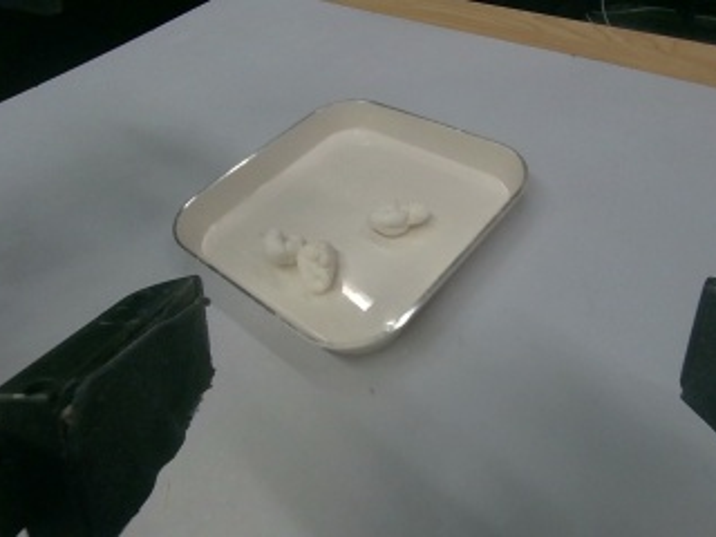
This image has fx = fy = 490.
Operator: At what distance from the camera does the spot at (567, 155) appear? Give it in inches. Roughly is fine.
Robot: 11 inches
Operator: Looking at this photo, is the spot at (269, 412) or the spot at (439, 34) farther from where the picture was taken?
Robot: the spot at (439, 34)
Operator: Give the depth of the spot at (21, 493) relative to the camera. Give it in inches. Roughly is fine.
Robot: 2 inches
Operator: From where this photo was taken, how far away is the spot at (39, 332)? Give it in inches. Roughly is fine.
Robot: 10 inches
Operator: i need the depth for the spot at (379, 493)
Give it in inches. Roughly is fine.
Robot: 7 inches
Operator: What's the distance from my viewpoint to the spot at (551, 410)? Give it in inches. Roughly is fine.
Robot: 7 inches
